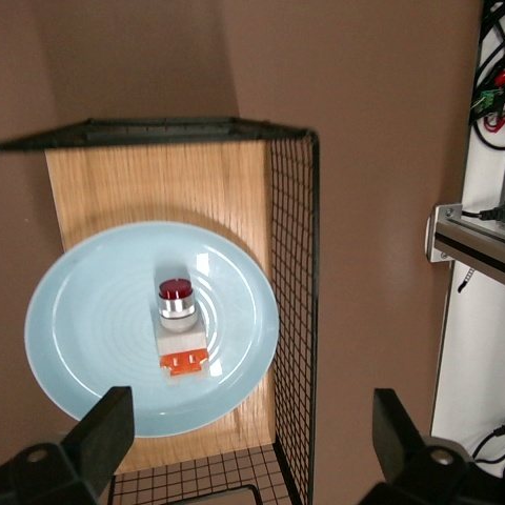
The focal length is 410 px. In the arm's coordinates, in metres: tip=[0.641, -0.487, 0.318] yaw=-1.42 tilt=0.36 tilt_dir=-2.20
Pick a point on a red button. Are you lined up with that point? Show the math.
Red button: at (176, 288)
Where the gripper would land: (209, 269)
Gap right in the picture ≈ -0.027 m
Gap up in the picture ≈ -0.009 m
Picture right, in the arm's axes = (cos(yaw), sin(yaw)) = (cos(-1.42), sin(-1.42)) = (0.150, -0.989)
Picture up, in the arm's axes = (-sin(yaw), cos(yaw)) = (0.989, 0.150)
Move = gap right × picture right + gap up × picture up = -0.027 × (0.150, -0.989) + (-0.009) × (0.989, 0.150) = (-0.013, 0.025) m
Goal = tip + move = (0.641, -0.487) + (-0.013, 0.025) = (0.628, -0.462) m
Distance to move = √((-0.013)² + 0.025²) = 0.028 m
Lined up (within 0.02 m)? 0.028 ≥ 0.02, so no
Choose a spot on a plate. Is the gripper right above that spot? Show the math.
Plate: at (92, 318)
Where the gripper would land: (209, 269)
Gap right in the picture ≈ -0.091 m
Gap up in the picture ≈ -0.030 m
Picture right, in the arm's axes = (cos(yaw), sin(yaw)) = (cos(-1.42), sin(-1.42)) = (0.150, -0.989)
Picture up, in the arm's axes = (-sin(yaw), cos(yaw)) = (0.989, 0.150)
Move = gap right × picture right + gap up × picture up = -0.091 × (0.150, -0.989) + (-0.030) × (0.989, 0.150) = (-0.043, 0.085) m
Goal = tip + move = (0.641, -0.487) + (-0.043, 0.085) = (0.598, -0.402) m
Distance to move = √((-0.043)² + 0.085²) = 0.095 m
Lined up (within 0.02 m)? 0.095 ≥ 0.02, so no
